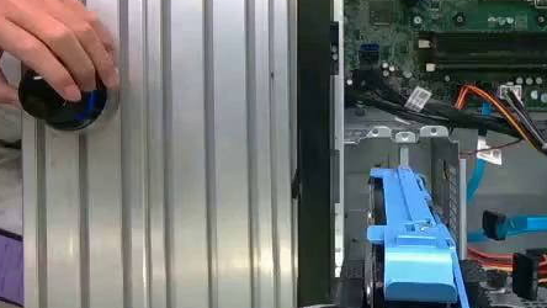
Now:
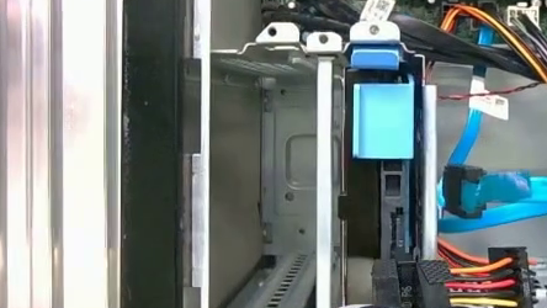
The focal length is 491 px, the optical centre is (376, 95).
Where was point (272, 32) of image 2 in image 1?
[375, 132]
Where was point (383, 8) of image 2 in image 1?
[423, 97]
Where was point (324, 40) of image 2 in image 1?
[405, 135]
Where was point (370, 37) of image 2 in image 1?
[431, 134]
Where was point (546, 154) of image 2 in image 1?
[525, 183]
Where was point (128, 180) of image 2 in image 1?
[302, 219]
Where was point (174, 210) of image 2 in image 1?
[328, 235]
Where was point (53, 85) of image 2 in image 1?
[165, 135]
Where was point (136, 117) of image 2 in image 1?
[306, 184]
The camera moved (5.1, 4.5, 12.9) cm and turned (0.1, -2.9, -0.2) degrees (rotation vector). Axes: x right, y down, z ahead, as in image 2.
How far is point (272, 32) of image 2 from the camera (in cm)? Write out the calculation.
Same point in image 1: (375, 132)
Lens distortion: small
With the camera's turn undone = (375, 132) rotated by (-0.1, 2.9, 0.2) degrees = (400, 133)
Parallax in x = 400 - 272 = 128 px
Pixels from centre = 400 - 376 = 24 px
Depth = (focal length * move right - pixels from centre * move ahead) / parallax = (491 * 5.1 - 24 * 12.9) / 128 = (2504.1 - 309.6) / 128 = 2194.5 / 128 = 17.1 cm
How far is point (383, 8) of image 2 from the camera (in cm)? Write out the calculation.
Same point in image 1: (423, 97)
Lens distortion: small
With the camera's turn undone = (423, 97) rotated by (-0.1, 2.9, 0.2) degrees = (448, 98)
Parallax in y = 98 - 8 = 90 px
Pixels from centre = 98 - 95 = 3 px
Depth = (focal length * move down - pixels from centre * move ahead) / parallax = (491 * 4.5 - 3 * 12.9) / 90 = (2209.5 - 38.7) / 90 = 2170.8 / 90 = 24.1 cm
